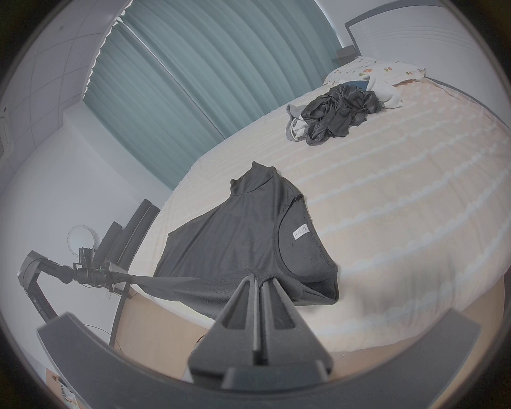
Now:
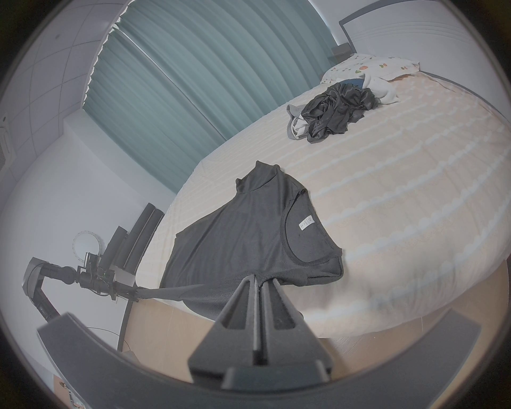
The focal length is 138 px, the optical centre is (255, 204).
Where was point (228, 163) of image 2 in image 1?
[225, 163]
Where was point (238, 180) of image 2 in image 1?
[233, 181]
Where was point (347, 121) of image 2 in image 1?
[349, 124]
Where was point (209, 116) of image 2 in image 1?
[209, 113]
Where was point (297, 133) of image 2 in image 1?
[296, 135]
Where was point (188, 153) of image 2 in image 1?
[186, 150]
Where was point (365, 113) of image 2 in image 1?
[368, 116]
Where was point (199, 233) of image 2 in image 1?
[190, 235]
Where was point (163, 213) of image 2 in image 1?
[158, 210]
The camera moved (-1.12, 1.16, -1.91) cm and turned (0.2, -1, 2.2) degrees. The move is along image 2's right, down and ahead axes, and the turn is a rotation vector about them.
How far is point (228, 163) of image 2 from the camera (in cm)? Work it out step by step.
Match in image 1: (225, 163)
Lens distortion: small
Without the rotation = (225, 163) rotated by (-0.2, 1, -2.2) degrees = (226, 165)
Shift in x = 226 - 228 = -2 px, too small to triangulate
Estimated depth ~ 83.2 cm
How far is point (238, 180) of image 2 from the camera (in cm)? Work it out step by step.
Match in image 1: (233, 181)
Lens distortion: small
Without the rotation = (233, 181) rotated by (-0.2, 1, -2.2) degrees = (235, 182)
Shift in x = 235 - 238 = -3 px, too small to triangulate
Estimated depth ~ 52.6 cm
